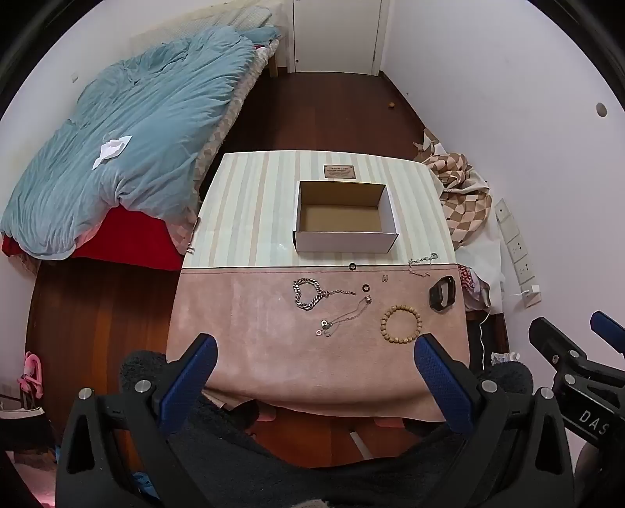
Which of the two, the surface at (390, 105) or the surface at (258, 334), is further from the camera?
The surface at (390, 105)

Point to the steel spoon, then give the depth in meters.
Not found

What depth does the camera see the box at pixel (346, 237) at? Give it in meters.
~0.404 metres

Distance of the pink cloth at pixel (242, 352) from the lens? Give it in meters.
~0.372 metres

